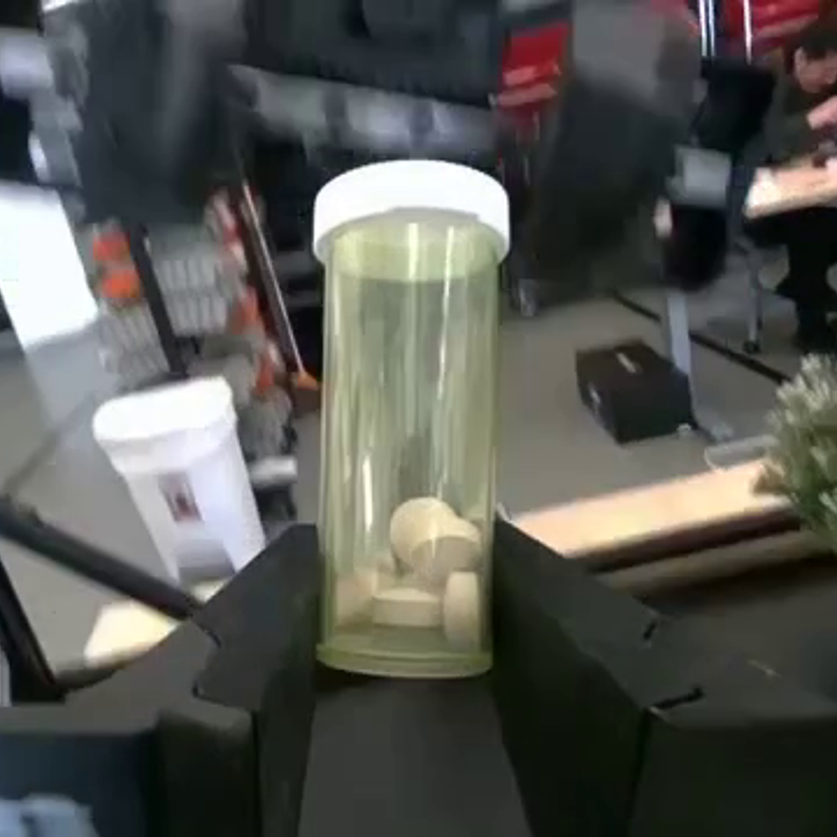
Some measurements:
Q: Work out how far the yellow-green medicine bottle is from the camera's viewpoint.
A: Estimated at 9.9 centimeters.
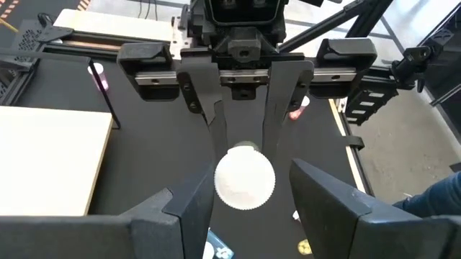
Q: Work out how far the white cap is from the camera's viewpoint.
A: Estimated at 9.7 centimeters.
